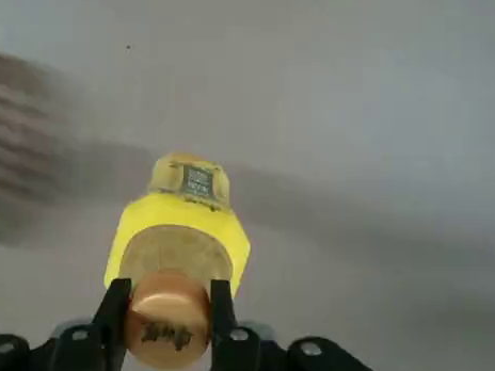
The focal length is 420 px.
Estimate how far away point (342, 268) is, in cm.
49.4
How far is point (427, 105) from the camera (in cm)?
47.0
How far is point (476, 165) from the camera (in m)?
0.48
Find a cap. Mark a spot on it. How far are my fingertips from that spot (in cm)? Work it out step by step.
Where the fingertips would meet: at (171, 301), depth ≈ 15.6 cm
Cap: at (166, 318), depth ≈ 13.2 cm
Forward = object depth − fingertip depth = 13.2 − 15.6 = -2.4 cm
Right of the fingertips ≈ 0.0 cm
Down from the fingertips ≈ -0.2 cm
Distance = √(forward² + right² + down²) = √((-2.4)² + 0.0² + (-0.2)²) = 2.4 cm
